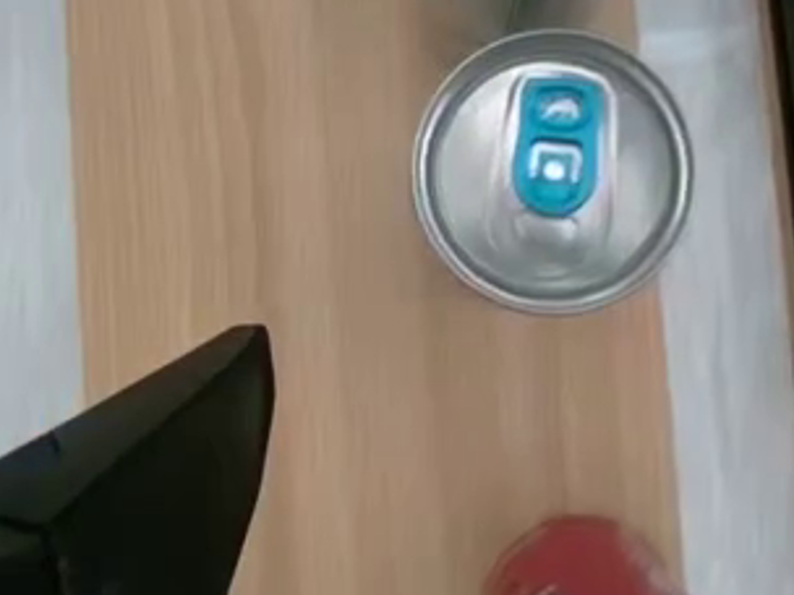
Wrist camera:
**Question:** Dragging the silver can at (552, 176) to the right in the image: toward the centre or away from the centre?
**Answer:** Away from the centre

**Question:** Looking at a transparency of this image from the side where it reads correctly, is the silver can at (552, 176) to the right or left?
**Answer:** Right

